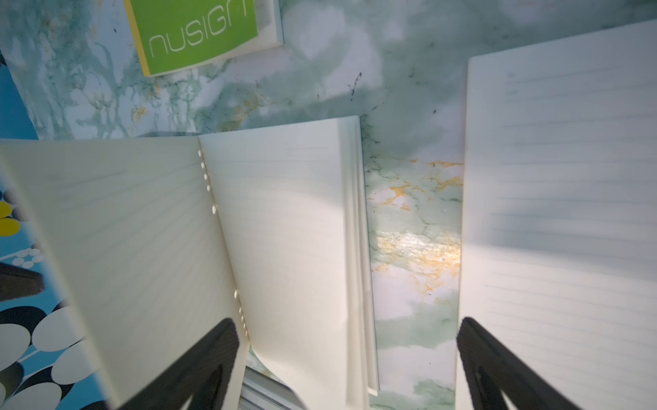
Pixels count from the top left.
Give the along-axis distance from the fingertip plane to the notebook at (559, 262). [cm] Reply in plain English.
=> 2.7 cm along the approach axis.
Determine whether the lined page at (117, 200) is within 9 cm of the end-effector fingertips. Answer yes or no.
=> no
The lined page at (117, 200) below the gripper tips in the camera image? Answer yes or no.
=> No.
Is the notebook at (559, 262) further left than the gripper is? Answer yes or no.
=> no
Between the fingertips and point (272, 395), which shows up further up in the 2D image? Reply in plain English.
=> The fingertips are further up in the 2D image.
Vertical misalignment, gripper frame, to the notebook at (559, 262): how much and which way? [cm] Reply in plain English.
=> Roughly 1.2 cm up.
